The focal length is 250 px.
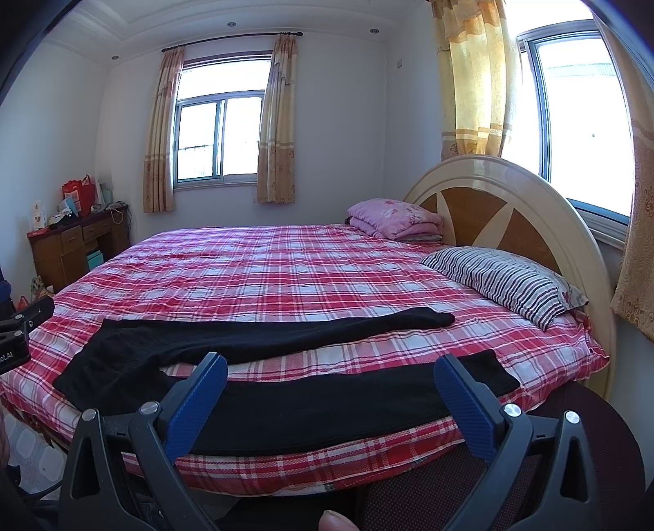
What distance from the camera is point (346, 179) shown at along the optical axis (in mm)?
2428

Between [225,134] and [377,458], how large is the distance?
2806 millimetres

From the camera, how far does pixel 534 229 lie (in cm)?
74.9

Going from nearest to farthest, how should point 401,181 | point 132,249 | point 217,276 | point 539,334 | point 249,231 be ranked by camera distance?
1. point 539,334
2. point 217,276
3. point 132,249
4. point 249,231
5. point 401,181

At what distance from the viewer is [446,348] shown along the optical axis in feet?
1.39

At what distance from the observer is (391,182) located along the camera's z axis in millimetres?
2275

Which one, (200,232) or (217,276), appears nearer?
(217,276)

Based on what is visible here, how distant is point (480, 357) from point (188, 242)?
4.620 feet

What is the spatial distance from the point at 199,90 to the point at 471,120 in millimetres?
2625

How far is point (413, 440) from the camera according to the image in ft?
0.83

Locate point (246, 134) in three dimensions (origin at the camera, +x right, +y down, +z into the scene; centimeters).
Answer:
(-84.9, -150.9, 217.1)

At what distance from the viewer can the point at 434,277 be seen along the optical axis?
0.87 m

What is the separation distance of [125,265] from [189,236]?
591mm

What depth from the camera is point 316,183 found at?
2401 mm

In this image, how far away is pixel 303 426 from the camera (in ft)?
0.93

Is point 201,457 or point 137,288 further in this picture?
point 137,288

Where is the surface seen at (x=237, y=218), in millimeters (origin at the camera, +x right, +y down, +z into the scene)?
(-934, -644, 2395)
